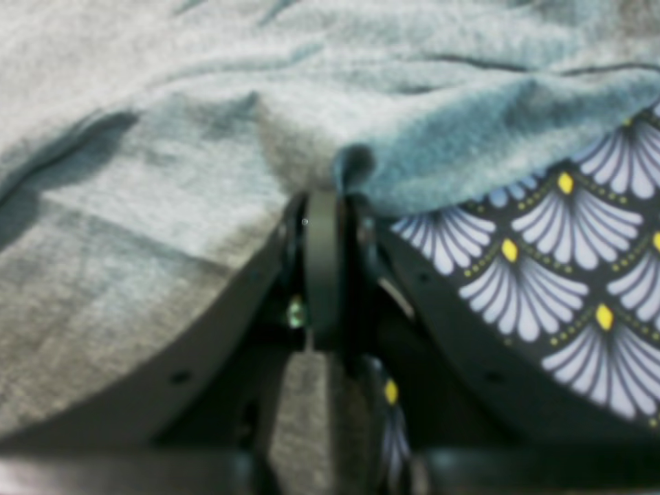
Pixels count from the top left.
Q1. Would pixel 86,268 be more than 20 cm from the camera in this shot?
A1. nope

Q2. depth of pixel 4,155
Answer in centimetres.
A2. 15

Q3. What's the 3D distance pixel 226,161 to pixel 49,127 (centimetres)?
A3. 7

